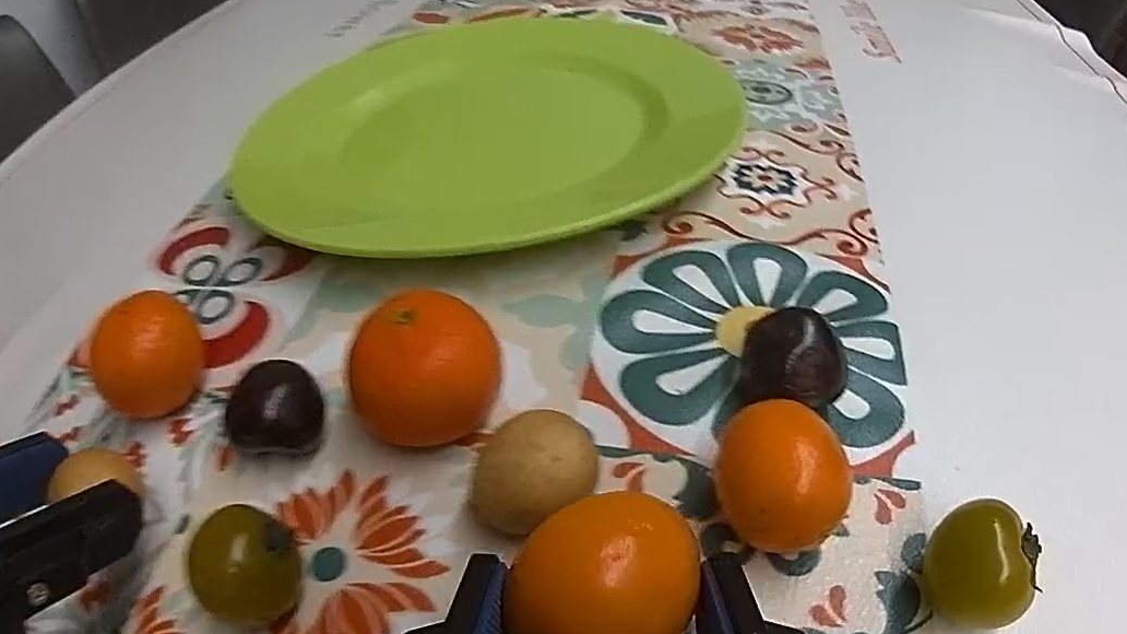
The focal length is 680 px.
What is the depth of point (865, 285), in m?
0.211
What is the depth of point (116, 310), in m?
0.162
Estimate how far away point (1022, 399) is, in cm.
17.7
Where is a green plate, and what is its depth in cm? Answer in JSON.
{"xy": [505, 133], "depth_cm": 27.2}
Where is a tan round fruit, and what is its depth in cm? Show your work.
Location: (541, 459)
Opposite edges: (470, 508), (586, 432)
Apparent size = √((586 − 470)² + (508 − 432)²) = 139 px
Actual size ≈ 3.0 cm
Depth = focal length × actual size / apparent size = 680 × 3.0 / 139 = 14.7 cm
